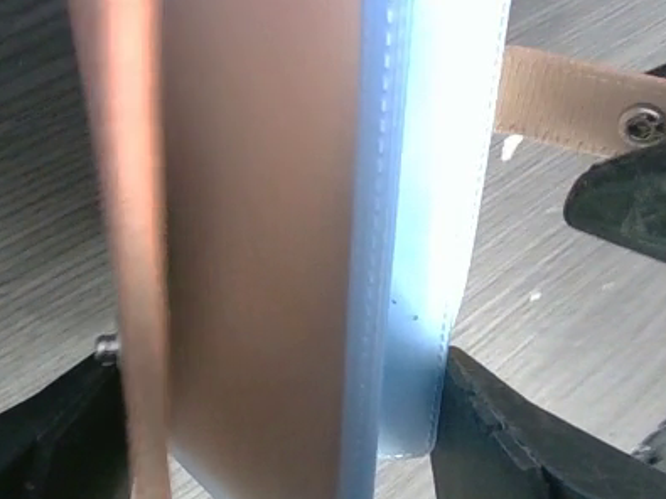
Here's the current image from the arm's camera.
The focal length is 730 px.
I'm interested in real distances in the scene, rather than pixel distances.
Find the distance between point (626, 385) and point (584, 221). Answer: 21.7 cm
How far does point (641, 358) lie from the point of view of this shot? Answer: Looks like 34.4 cm.
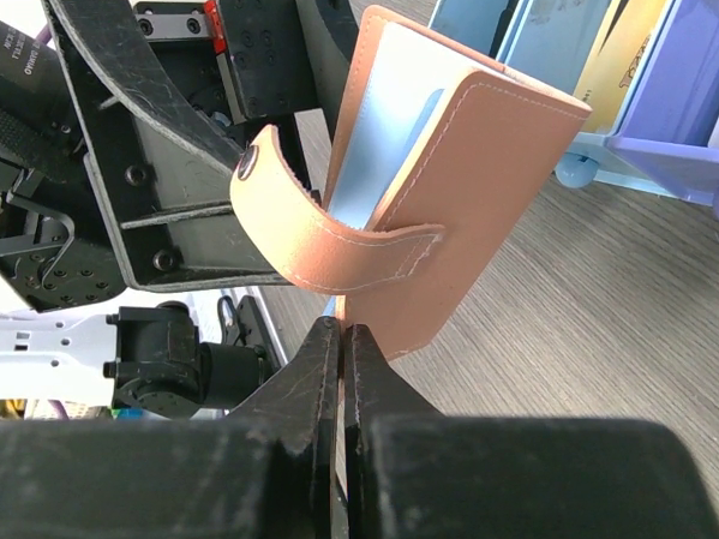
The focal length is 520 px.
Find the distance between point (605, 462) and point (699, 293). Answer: 24.3 cm
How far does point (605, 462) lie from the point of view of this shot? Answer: Looks like 3.2 cm.
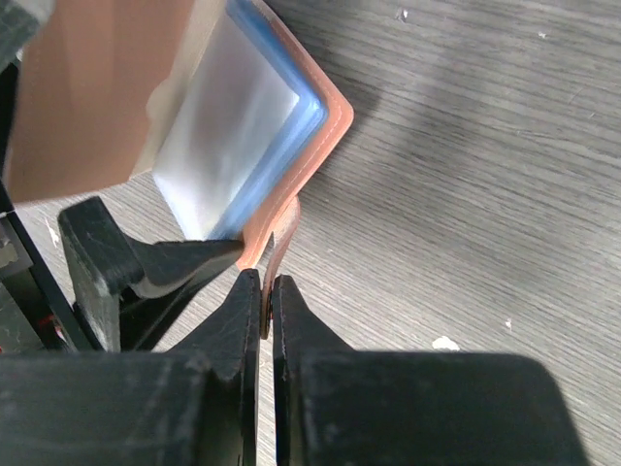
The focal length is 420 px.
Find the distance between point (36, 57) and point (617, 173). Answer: 18.6 cm
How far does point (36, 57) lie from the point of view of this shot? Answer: Looks like 12.3 cm.
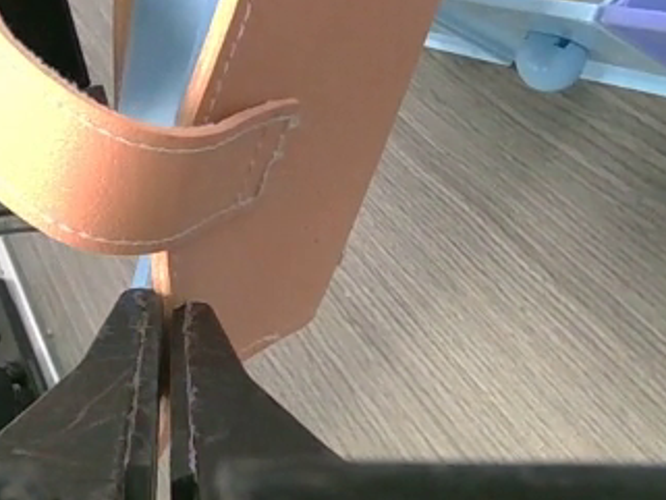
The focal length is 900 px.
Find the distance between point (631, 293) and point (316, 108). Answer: 17.7 cm
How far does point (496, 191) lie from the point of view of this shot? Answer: Looks like 32.1 cm.
